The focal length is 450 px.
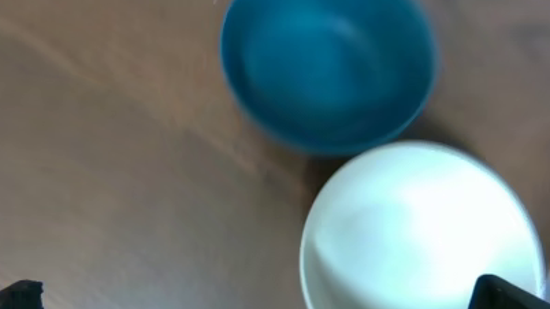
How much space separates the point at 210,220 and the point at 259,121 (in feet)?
0.309

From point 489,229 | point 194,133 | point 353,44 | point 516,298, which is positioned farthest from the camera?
point 353,44

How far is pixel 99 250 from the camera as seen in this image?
1.142ft

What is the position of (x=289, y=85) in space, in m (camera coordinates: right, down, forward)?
(0.012, -0.062, 0.399)

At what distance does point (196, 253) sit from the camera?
1.168ft

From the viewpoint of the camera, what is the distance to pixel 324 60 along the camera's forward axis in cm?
40.9

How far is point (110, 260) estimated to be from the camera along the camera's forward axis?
34.7cm

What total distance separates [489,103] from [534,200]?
3.69 inches

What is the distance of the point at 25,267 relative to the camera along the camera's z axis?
33.9 cm

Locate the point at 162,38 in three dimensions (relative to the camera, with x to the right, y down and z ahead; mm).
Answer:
(-104, -106, 399)

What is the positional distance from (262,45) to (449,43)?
0.180 m

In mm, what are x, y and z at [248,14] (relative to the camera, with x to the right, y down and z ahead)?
(-23, -117, 368)

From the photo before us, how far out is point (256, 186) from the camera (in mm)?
375

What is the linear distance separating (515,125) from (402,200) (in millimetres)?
134

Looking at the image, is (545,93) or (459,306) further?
(545,93)

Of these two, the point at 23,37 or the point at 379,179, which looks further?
the point at 23,37

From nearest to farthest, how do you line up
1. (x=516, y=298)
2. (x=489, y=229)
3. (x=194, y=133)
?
(x=516, y=298) → (x=489, y=229) → (x=194, y=133)

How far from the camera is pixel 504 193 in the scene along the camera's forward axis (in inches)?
12.82

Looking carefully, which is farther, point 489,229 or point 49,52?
point 49,52

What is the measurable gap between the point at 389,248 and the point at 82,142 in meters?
0.271

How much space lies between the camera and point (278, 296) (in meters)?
0.355

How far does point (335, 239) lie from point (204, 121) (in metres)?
0.150

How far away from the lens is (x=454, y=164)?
33.4cm
